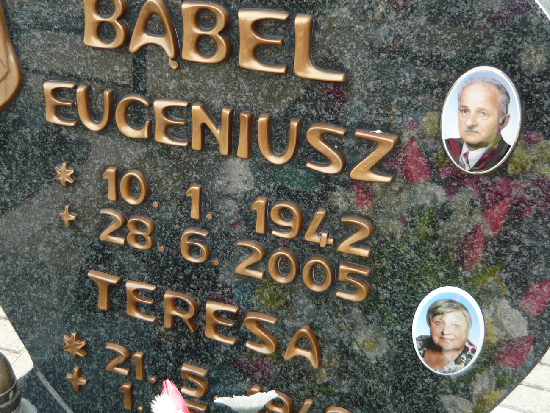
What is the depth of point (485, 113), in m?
0.793
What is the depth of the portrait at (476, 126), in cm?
79.8
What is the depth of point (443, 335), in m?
0.886
